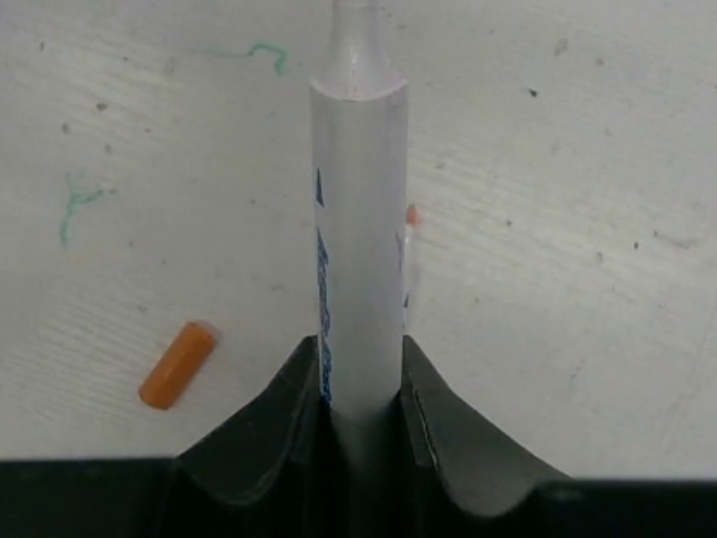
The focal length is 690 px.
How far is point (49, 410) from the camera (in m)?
0.242
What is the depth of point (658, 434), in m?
0.238
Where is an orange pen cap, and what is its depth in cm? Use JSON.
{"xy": [176, 363], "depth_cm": 23.4}
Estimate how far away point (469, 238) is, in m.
0.245
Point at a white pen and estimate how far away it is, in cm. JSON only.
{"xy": [361, 203], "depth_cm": 10.3}
